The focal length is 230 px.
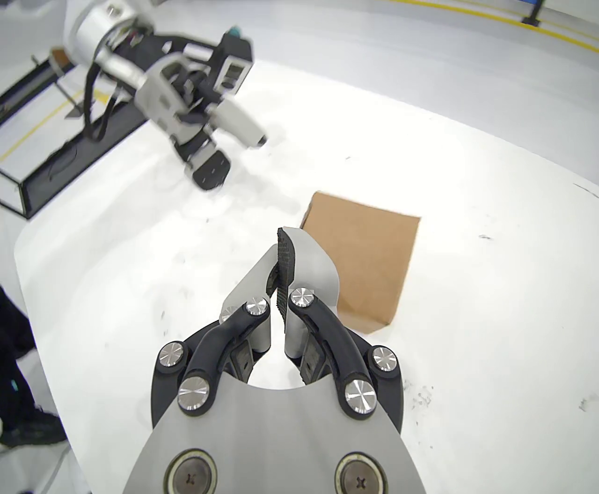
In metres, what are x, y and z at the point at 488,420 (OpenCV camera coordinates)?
(0.162, 0.144, 0.159)

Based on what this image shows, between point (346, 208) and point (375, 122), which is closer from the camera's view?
point (346, 208)

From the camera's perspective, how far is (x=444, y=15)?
1.663m

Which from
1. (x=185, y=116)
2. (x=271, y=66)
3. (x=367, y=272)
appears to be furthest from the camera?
(x=271, y=66)

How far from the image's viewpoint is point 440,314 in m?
0.201

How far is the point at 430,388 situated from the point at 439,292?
0.278 ft

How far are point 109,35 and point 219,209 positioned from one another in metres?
0.195

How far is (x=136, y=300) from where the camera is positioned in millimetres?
267

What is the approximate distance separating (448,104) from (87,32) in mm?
1656

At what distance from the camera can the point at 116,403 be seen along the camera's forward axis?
0.218 metres

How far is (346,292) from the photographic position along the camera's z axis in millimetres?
153

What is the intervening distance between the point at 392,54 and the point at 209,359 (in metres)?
2.169

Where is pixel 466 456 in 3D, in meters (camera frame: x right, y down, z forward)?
(0.140, 0.168, 0.152)

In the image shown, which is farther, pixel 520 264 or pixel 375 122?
pixel 375 122

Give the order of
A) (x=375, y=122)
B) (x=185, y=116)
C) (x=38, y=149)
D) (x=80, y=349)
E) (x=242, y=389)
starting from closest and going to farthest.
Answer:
1. (x=242, y=389)
2. (x=185, y=116)
3. (x=80, y=349)
4. (x=375, y=122)
5. (x=38, y=149)

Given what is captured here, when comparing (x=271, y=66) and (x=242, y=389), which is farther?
(x=271, y=66)

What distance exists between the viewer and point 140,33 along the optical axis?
18.2 cm

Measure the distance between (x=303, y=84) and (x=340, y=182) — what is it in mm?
236

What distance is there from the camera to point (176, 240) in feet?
0.972

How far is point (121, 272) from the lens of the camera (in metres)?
0.289

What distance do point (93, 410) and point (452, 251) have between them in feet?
1.332

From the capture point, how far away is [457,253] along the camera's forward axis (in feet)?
0.725

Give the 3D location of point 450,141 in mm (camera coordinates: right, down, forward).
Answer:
(217, -129, 281)
